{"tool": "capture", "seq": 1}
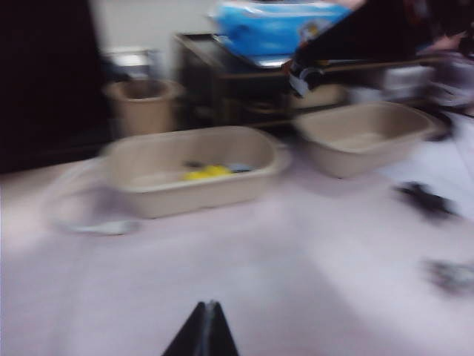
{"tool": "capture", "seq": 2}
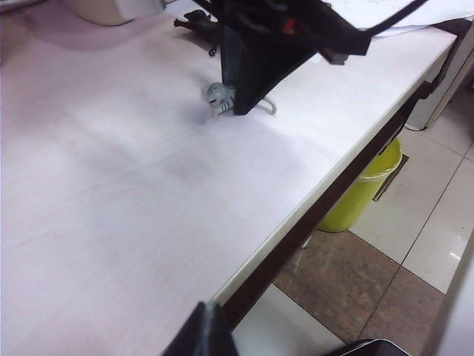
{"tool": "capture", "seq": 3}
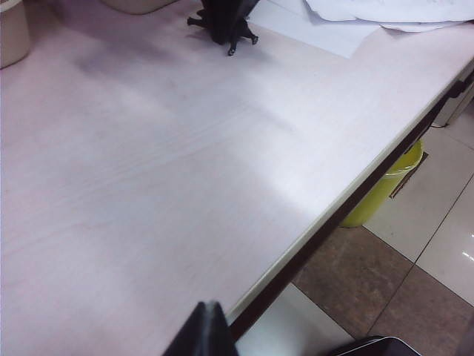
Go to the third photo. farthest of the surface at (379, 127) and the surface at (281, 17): The surface at (281, 17).
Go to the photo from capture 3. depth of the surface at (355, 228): 102.2 cm.
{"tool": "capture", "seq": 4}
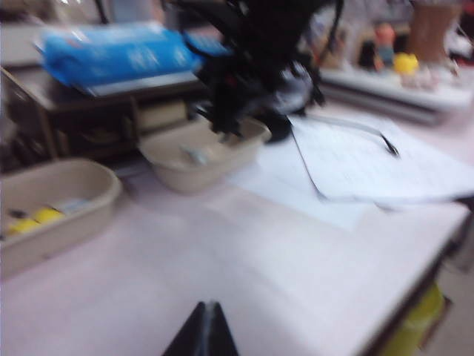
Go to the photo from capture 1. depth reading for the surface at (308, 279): 28.2 cm.
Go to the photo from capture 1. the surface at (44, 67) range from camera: 32.6 cm.
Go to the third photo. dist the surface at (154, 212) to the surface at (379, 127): 16.9 cm.
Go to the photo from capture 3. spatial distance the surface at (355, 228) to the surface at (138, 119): 90.7 cm.
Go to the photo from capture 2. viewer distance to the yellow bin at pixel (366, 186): 84.6 cm.
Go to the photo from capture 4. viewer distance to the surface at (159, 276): 31.2 cm.
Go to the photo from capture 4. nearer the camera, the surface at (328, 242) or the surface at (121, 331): The surface at (121, 331).
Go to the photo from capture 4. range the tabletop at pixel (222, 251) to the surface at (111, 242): 11.6 cm.
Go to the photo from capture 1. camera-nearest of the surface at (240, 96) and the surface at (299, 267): The surface at (299, 267).
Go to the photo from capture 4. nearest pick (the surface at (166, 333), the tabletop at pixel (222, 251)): The surface at (166, 333).
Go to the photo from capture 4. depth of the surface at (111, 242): 35.0 cm.
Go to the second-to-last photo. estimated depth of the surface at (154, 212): 19.4 cm.
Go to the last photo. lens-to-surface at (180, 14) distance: 34.1 cm.
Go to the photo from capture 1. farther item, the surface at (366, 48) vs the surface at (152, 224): The surface at (152, 224).
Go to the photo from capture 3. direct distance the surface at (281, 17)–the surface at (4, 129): 25.8 cm.
